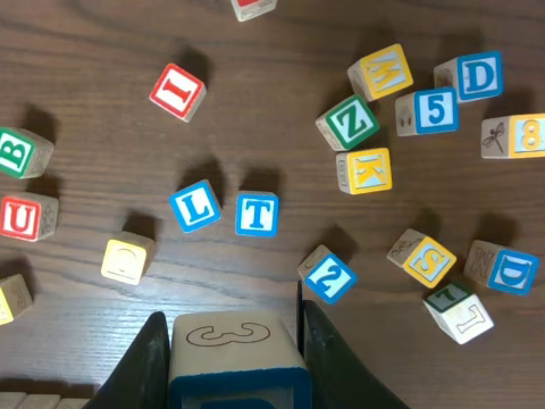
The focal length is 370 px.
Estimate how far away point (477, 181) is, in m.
0.291
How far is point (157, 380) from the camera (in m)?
0.073
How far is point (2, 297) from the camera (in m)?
0.284
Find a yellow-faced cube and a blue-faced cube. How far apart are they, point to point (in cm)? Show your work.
Yellow-faced cube: at (128, 251), depth ≈ 27.7 cm
Blue-faced cube: at (194, 203), depth ≈ 27.1 cm
Gap in the image plane ≈ 6.2 cm
Depth gap = 27.7 - 27.1 = 0.6 cm
Distance = √(gap in the image plane² + depth gap²) = √(6.2² + 0.6²) = 6.2 cm
